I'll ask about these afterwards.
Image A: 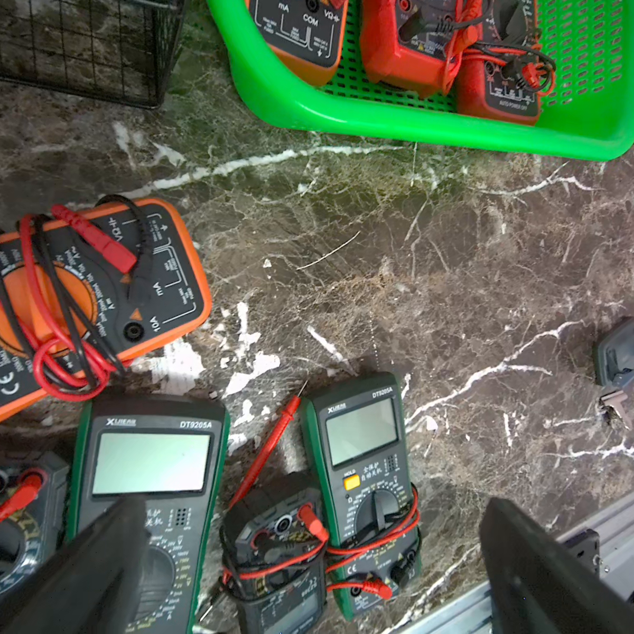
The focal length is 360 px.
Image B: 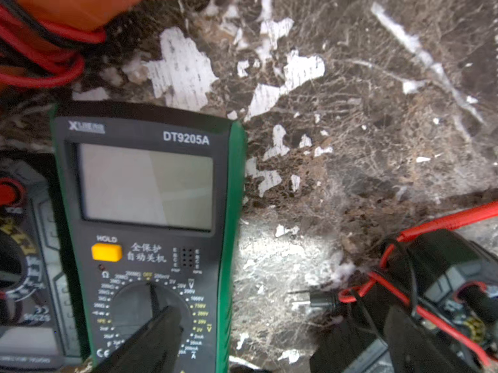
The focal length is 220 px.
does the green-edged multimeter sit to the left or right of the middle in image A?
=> left
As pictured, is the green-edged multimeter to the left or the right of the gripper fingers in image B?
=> left
